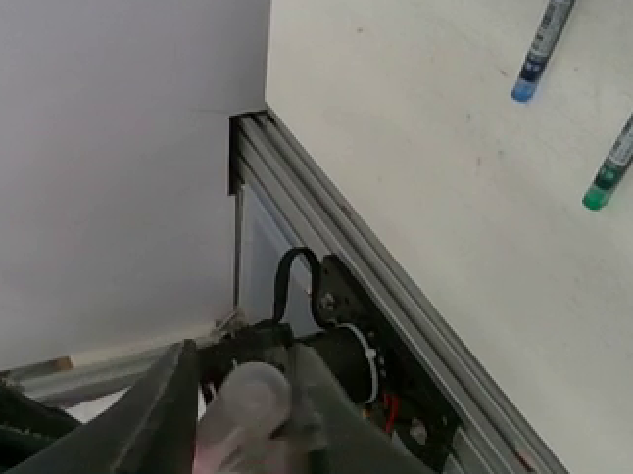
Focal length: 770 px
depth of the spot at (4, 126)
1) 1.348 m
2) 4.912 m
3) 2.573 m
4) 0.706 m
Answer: 4)
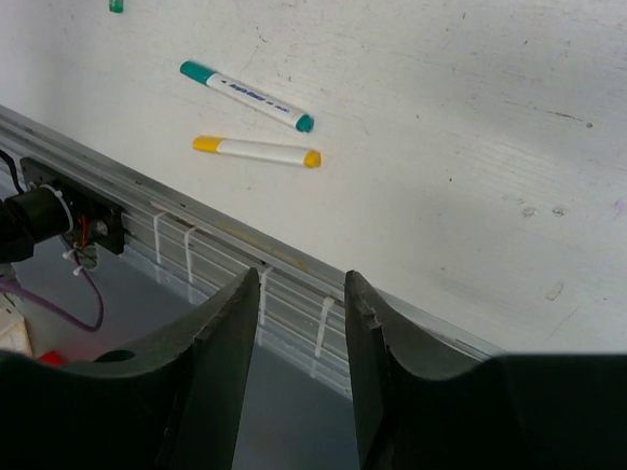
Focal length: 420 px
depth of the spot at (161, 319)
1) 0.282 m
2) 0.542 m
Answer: 2)
